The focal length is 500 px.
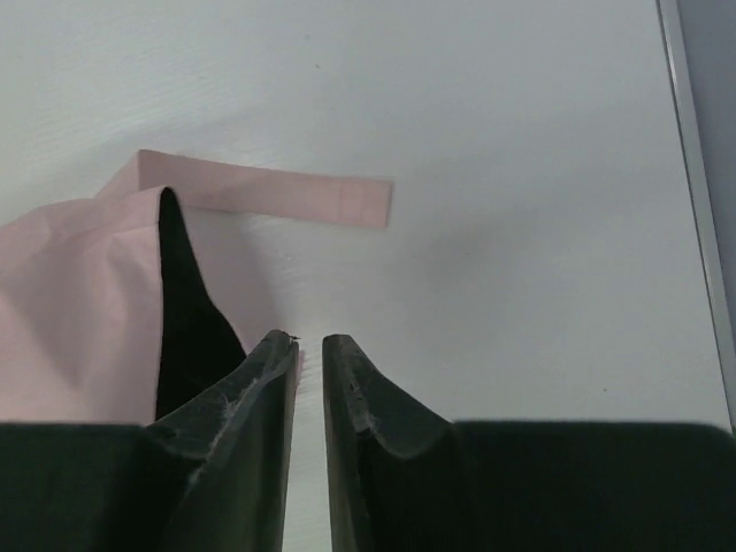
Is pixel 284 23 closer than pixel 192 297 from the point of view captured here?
No

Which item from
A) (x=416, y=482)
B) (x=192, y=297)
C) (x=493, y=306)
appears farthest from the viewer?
(x=493, y=306)

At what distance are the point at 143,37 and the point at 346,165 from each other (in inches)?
6.06

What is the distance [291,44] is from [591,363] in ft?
0.98

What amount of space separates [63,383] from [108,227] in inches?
2.92

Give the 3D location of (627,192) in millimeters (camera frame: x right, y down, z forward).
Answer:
(172, -56, 350)

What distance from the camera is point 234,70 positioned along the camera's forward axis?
0.31 m

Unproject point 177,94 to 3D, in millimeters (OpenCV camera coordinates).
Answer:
(-124, -118, 309)

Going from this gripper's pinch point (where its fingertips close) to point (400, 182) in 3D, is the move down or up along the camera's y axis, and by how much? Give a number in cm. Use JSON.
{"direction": "up", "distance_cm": 8.0}

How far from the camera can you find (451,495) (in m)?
0.04

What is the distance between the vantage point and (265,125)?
0.32m

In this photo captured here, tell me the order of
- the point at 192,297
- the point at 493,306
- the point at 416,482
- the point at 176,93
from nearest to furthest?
the point at 416,482 → the point at 192,297 → the point at 176,93 → the point at 493,306

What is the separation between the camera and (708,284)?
37.0 cm

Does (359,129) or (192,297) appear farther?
(359,129)

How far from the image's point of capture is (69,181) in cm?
31.0

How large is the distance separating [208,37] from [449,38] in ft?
0.51

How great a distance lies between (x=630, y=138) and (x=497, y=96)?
3.71 inches

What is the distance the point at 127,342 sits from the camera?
0.17m

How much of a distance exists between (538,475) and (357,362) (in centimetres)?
7.7

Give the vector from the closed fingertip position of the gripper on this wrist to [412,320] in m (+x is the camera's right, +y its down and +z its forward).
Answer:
(0.048, 0.013, 0.200)

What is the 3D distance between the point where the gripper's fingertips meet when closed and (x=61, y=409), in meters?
0.09

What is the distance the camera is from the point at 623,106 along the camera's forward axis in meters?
0.34

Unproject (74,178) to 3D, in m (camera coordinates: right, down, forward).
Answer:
(-0.196, -0.065, 0.310)

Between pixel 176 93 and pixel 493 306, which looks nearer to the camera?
pixel 176 93

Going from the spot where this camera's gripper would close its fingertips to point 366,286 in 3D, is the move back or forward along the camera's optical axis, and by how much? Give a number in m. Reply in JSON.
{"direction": "forward", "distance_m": 0.193}

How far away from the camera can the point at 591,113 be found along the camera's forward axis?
1.114ft

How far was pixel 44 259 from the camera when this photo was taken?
186 mm
